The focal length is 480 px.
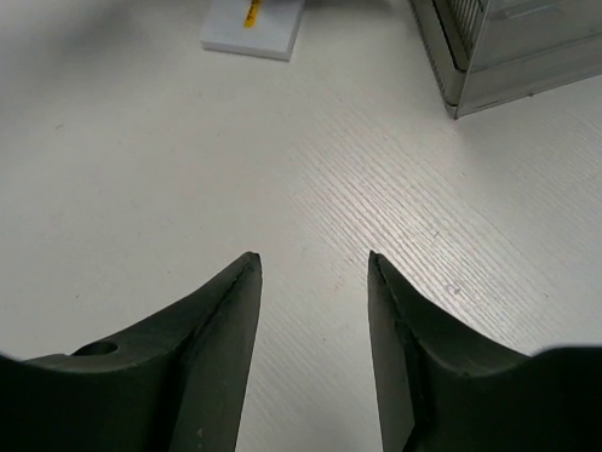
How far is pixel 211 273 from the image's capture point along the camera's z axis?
1.144ft

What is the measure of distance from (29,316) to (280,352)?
0.631ft

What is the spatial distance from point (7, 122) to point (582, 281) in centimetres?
46.5

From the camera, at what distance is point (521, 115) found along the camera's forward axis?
335mm

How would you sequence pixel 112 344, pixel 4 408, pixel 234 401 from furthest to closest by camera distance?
pixel 234 401, pixel 112 344, pixel 4 408

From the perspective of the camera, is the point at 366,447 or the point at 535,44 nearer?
the point at 535,44

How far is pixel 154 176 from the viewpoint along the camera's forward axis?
37.6cm

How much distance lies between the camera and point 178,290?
0.350 metres

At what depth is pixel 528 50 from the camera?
0.275 m

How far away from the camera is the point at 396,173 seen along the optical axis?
0.342m

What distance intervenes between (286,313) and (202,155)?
139 millimetres

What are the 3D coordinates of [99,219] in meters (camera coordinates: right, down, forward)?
(-0.154, -0.005, 0.375)

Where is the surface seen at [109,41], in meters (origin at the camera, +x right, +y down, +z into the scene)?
(-0.166, -0.160, 0.416)

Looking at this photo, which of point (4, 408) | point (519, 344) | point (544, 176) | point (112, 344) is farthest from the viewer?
point (544, 176)

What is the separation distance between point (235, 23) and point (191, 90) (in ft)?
0.214

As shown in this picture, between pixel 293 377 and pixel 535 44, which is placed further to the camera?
pixel 293 377

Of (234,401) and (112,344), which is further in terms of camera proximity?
(234,401)

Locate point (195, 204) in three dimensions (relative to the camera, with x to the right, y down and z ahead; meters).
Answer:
(-0.079, -0.017, 0.364)

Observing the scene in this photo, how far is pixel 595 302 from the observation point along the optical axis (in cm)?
29.7

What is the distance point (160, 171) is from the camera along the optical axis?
376mm

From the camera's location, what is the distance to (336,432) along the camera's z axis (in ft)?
1.009

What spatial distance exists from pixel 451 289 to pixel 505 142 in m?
0.115

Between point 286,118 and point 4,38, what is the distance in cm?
27.9
